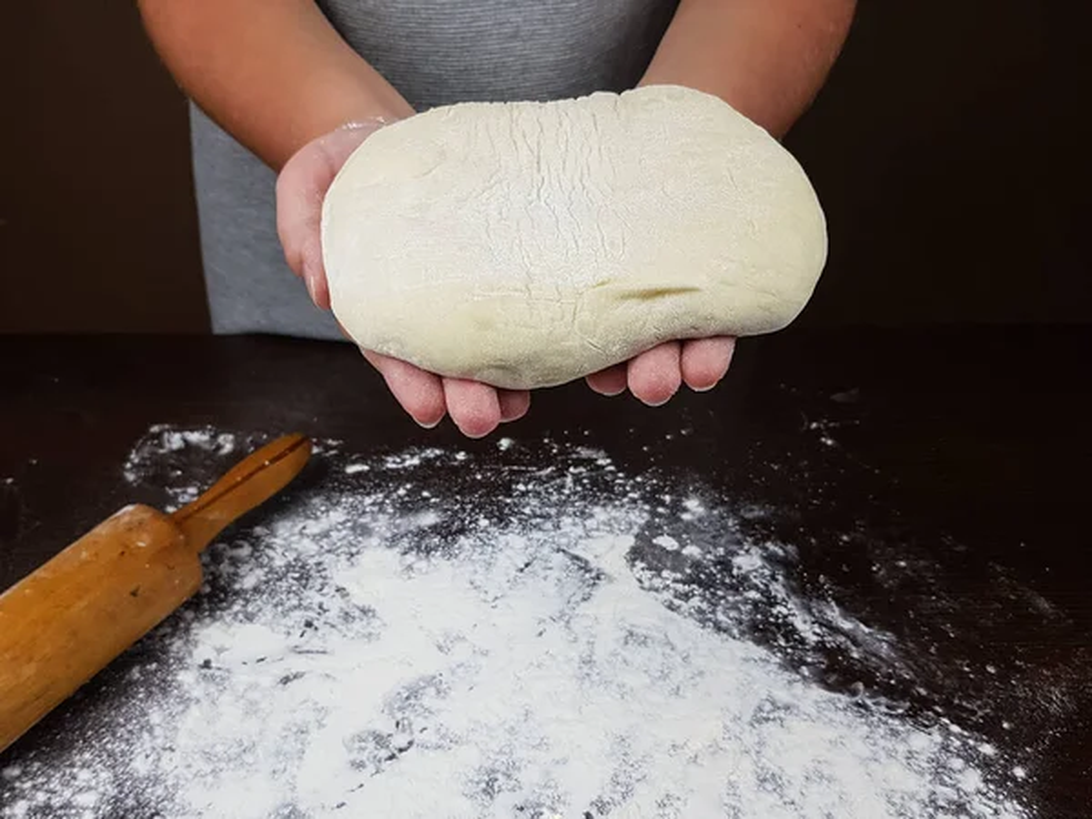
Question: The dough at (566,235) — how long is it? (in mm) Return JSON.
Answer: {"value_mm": 225}

